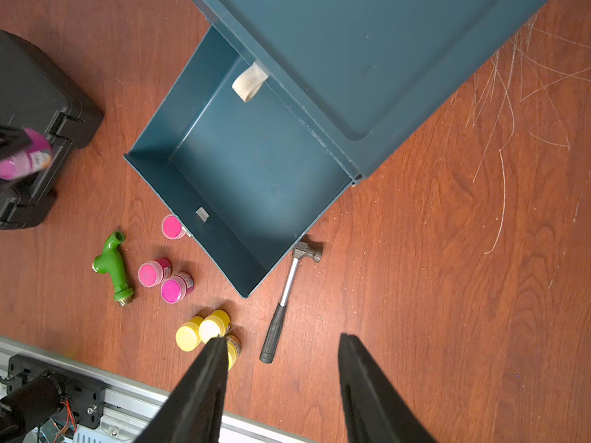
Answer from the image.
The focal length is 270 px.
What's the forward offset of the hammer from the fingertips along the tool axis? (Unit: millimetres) 218
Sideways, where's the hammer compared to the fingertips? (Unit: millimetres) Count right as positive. 23
